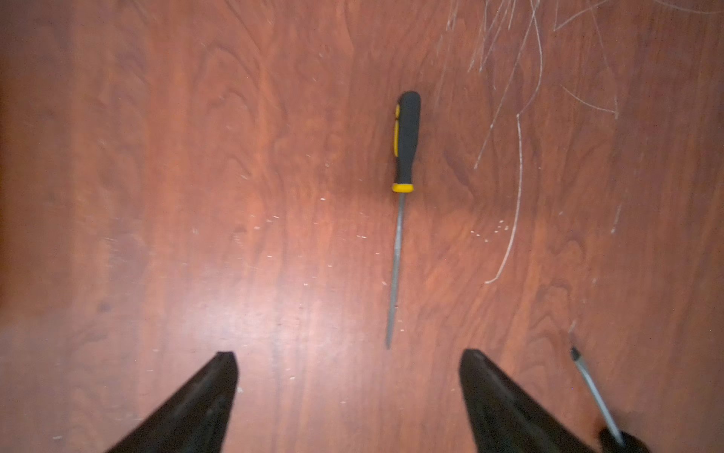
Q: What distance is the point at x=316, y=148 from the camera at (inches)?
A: 7.2 in
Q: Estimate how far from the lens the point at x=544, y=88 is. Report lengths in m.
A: 0.175 m
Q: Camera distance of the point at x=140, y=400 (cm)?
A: 21.2 cm
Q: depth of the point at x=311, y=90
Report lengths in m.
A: 0.178 m
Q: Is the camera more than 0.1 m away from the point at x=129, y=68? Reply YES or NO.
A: YES
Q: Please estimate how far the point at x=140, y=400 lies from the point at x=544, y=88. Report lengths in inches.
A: 15.1 in
